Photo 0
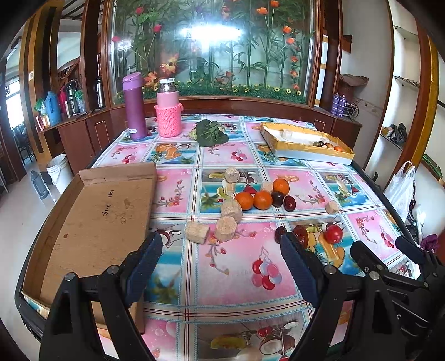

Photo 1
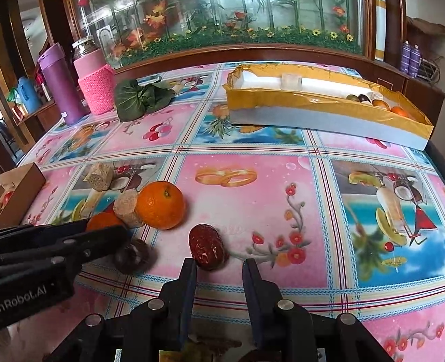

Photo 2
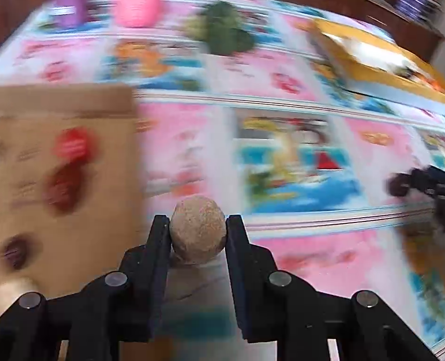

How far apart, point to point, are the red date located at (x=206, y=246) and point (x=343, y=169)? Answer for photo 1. Somewhere around 148 millimetres.
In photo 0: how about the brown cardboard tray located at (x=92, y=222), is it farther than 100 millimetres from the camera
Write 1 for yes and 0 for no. 1
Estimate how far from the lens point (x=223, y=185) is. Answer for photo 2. Roughly 238 millimetres from the viewpoint.
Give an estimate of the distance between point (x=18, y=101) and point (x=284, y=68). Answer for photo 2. They're about 336 millimetres apart.
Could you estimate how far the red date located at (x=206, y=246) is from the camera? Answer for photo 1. Close to 122 millimetres.
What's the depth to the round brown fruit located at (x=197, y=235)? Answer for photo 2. 109 millimetres from the camera.
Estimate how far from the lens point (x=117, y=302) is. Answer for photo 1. It's roughly 112 millimetres from the lens.
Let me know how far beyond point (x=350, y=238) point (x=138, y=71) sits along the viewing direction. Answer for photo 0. The gap is 825 millimetres.
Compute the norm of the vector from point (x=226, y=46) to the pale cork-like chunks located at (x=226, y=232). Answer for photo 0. I'd say 1422 millimetres.
